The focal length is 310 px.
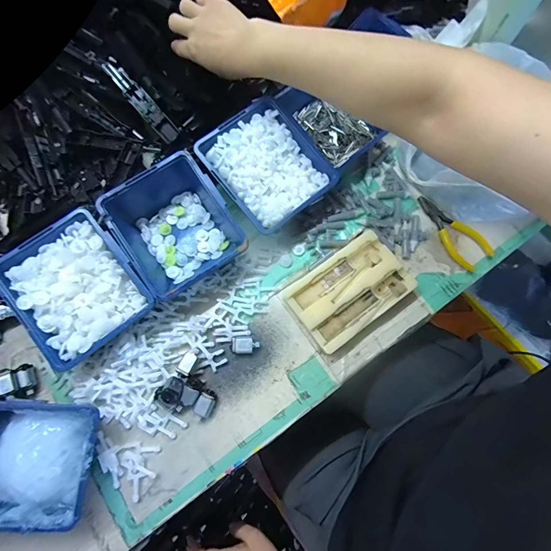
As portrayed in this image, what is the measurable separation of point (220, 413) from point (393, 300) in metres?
0.240

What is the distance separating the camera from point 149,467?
337mm

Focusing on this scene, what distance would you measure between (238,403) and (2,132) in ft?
1.520

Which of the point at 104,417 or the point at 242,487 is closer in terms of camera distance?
the point at 104,417

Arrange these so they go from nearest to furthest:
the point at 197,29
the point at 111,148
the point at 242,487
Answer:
the point at 197,29 → the point at 111,148 → the point at 242,487

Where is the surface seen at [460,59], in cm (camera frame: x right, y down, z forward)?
(13.7, -16.0, 23.1)

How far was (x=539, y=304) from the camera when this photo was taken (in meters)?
0.636

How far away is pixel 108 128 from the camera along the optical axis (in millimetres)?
416

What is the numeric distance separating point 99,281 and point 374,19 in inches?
19.64

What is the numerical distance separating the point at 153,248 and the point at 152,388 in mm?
169

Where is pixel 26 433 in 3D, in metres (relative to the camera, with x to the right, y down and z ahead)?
(-0.247, 0.157, 0.311)

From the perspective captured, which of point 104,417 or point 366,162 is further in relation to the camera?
point 366,162

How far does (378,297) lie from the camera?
374 mm

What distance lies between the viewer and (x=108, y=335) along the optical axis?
1.133ft

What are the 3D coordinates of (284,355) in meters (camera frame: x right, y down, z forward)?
(0.011, 0.096, 0.372)

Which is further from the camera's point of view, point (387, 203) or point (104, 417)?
point (387, 203)

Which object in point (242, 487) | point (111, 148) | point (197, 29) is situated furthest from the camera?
point (242, 487)

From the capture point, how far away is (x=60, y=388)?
0.363 m

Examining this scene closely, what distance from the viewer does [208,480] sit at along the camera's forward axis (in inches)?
13.35

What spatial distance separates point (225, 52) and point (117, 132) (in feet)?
0.585

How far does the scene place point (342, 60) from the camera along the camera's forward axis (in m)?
0.276

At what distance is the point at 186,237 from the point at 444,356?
37.2cm

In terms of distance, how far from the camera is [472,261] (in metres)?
0.406
